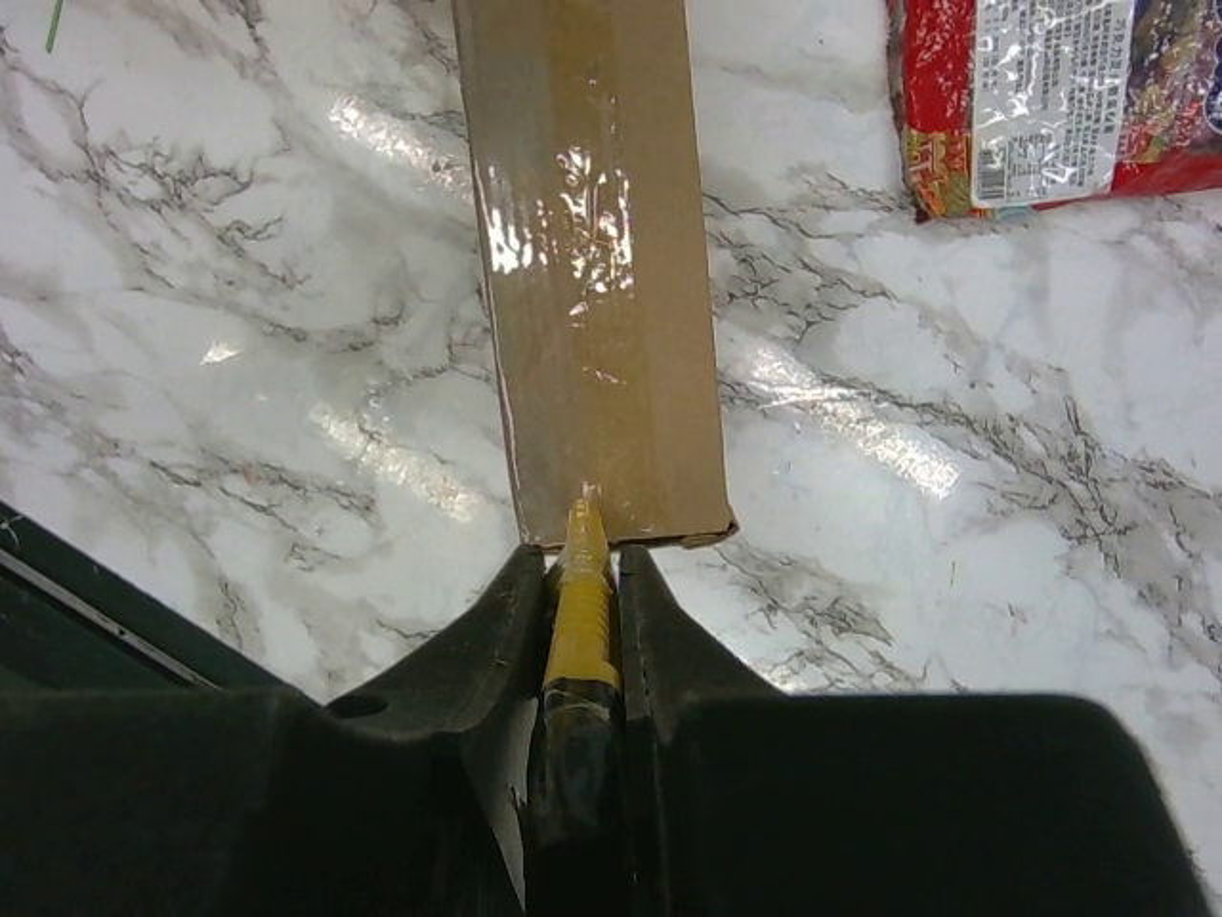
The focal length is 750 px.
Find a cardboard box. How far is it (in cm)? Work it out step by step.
Location: (575, 85)
Opposite edges: (485, 280), (705, 259)
Size in the image = √((705 − 485)² + (280 − 259)²) = 221 px
True size ≈ 5.9 cm
Distance = focal length × true size / size in the image = 750 × 5.9 / 221 = 20.0 cm
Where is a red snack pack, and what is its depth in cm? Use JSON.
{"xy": [1033, 104], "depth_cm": 33.9}
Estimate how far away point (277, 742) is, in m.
0.036
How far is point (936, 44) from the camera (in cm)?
34.1
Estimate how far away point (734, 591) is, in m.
0.401
